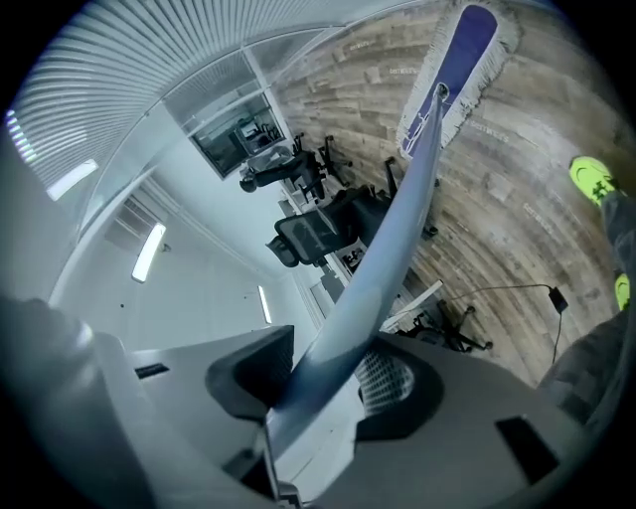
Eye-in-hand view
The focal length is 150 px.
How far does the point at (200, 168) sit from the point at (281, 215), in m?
2.40
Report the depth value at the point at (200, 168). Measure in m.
2.42
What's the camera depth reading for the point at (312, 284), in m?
6.22
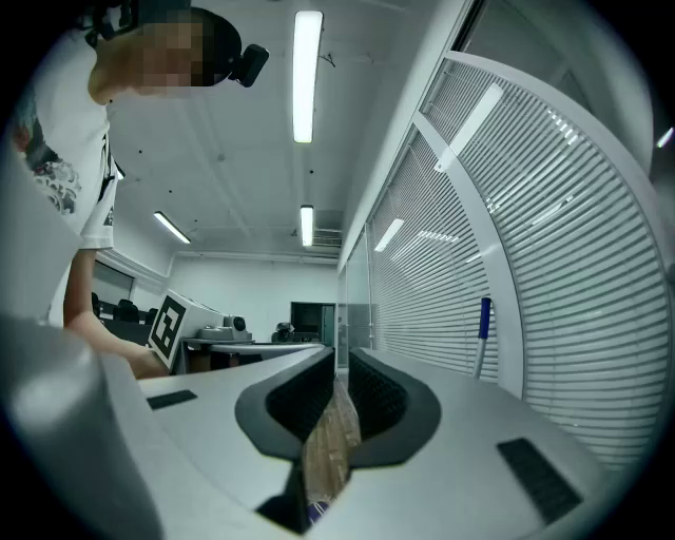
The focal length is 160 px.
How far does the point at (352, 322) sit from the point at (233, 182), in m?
3.40
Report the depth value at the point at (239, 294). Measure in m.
3.86
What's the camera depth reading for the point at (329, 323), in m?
4.47
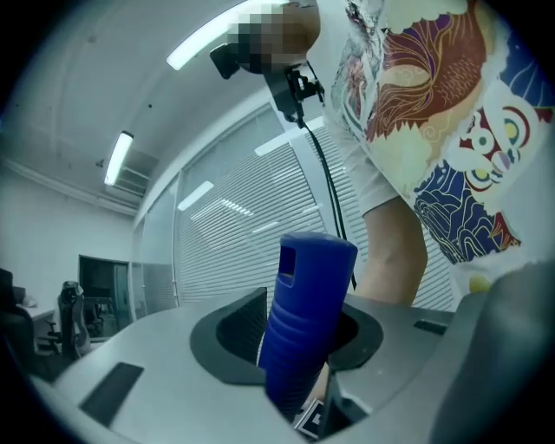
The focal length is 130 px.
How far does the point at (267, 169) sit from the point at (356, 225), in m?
0.57
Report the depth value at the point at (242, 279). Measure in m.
0.64
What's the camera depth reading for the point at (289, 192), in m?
0.64
